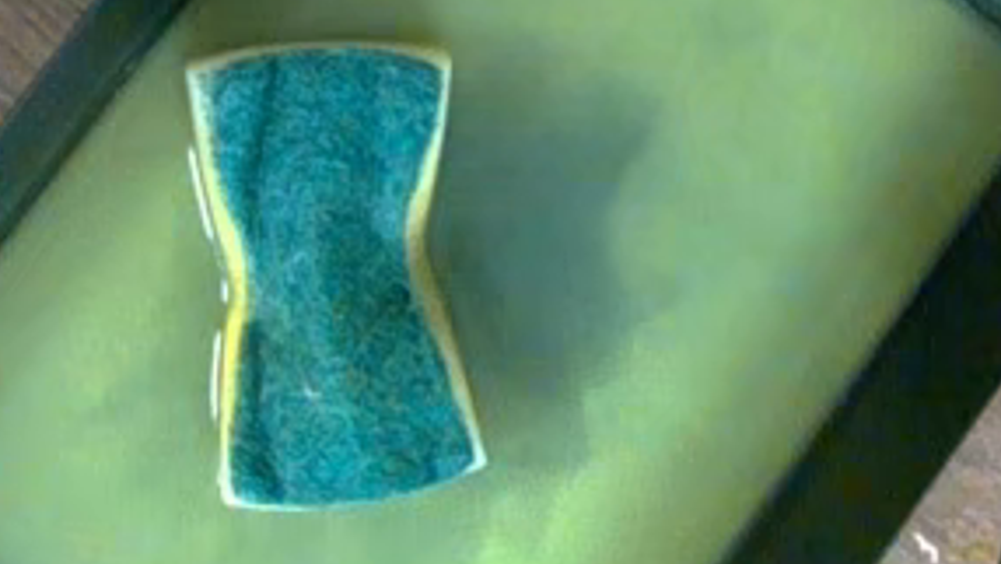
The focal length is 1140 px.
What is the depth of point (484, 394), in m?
0.26
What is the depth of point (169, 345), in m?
0.25
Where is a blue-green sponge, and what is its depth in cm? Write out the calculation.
Location: (348, 408)
Endpoints: (317, 47), (354, 501)
Size in the image = √((354 − 317)² + (501 − 47)²) = 456 px
Real size ≈ 9.0 cm
Distance = focal length × real size ÷ size in the image = 1140 × 9.0 ÷ 456 = 22.5 cm
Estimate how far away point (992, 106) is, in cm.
26.8
